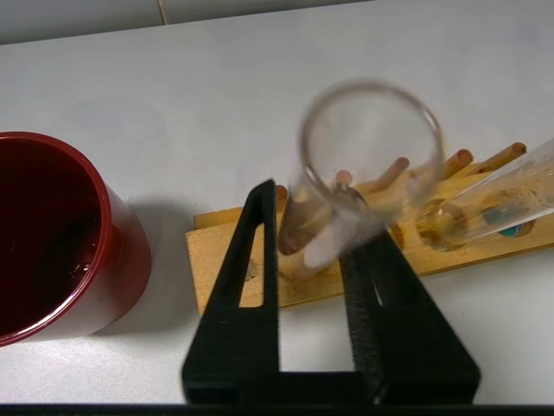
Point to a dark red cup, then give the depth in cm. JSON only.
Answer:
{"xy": [11, 242], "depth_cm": 19.0}

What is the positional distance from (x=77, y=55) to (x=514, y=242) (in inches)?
11.94

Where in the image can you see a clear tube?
[363,156]

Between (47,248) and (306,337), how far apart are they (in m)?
0.161

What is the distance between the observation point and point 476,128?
27.4 cm

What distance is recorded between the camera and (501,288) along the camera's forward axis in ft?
0.780

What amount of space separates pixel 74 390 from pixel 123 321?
0.043 meters

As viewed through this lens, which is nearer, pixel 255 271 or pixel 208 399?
pixel 208 399

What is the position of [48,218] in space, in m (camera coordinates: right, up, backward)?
(-0.129, -0.006, -0.207)

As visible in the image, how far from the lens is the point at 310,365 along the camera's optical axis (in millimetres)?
216

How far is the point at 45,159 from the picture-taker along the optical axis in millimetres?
163

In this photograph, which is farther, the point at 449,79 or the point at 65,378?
the point at 449,79

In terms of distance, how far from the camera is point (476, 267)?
9.50 inches

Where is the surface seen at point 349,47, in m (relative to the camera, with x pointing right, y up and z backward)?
(0.057, 0.126, -0.291)

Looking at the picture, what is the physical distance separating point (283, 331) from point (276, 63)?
193 mm

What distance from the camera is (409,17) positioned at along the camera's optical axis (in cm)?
30.5

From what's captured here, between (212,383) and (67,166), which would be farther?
(67,166)

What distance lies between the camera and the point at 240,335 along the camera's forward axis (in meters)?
0.075

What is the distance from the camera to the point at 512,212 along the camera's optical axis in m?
0.114
